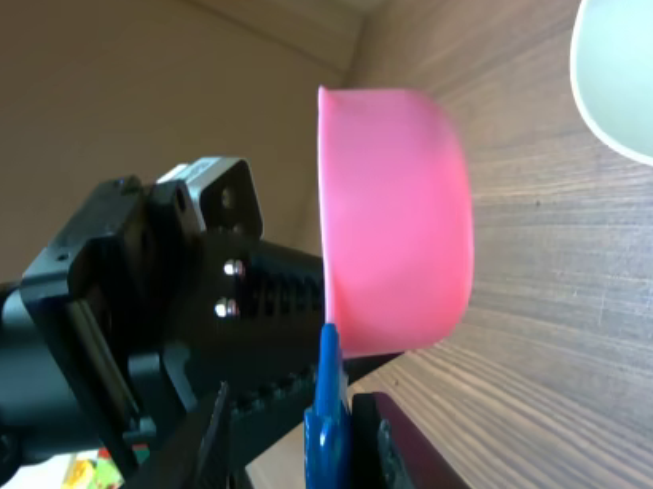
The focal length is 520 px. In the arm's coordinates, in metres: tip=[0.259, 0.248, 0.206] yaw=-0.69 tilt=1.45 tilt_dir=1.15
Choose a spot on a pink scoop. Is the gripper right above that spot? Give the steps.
Pink scoop: at (395, 201)
Spot straight below the gripper: right of the image
Error right in the image ≈ 0.026 m (measured in the arm's xy plane; from this camera angle, the point appears left of the landing spot)
Error up in the image ≈ 0.039 m
Image right, in the arm's axes = (cos(yaw), sin(yaw)) = (cos(-0.69), sin(-0.69)) = (0.771, -0.637)
Image up, in the arm's axes = (-sin(yaw), cos(yaw)) = (0.637, 0.771)
Move = error right · image right + error up · image up = 0.026 · (0.771, -0.637) + 0.039 · (0.637, 0.771) = (0.045, 0.014) m
Goal = tip + move = (0.259, 0.248) + (0.045, 0.014) = (0.304, 0.262) m
Length of the move = √(0.045² + 0.014²) = 0.047 m
Lined up (within 0.02 m)? 0.047 ≥ 0.02, so no
